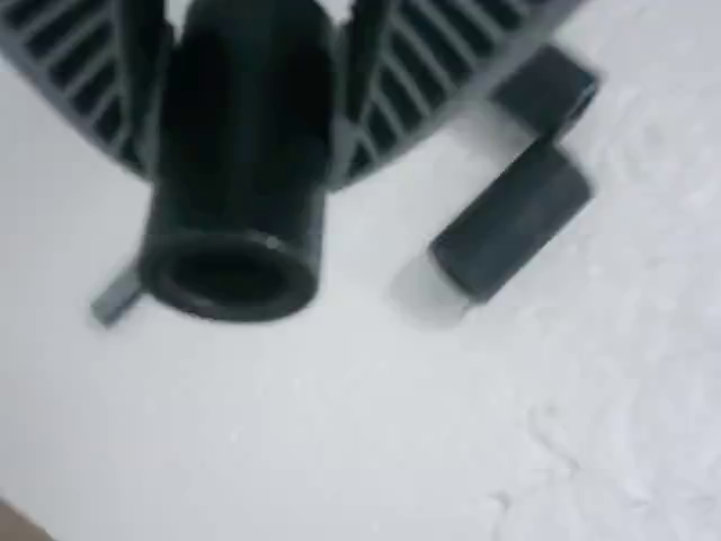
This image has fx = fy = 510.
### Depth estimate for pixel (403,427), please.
10.2 inches

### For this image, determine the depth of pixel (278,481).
10.1 inches

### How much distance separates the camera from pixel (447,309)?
10.0 inches

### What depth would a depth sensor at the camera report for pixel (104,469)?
9.7 inches

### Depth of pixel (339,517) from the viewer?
10.2 inches

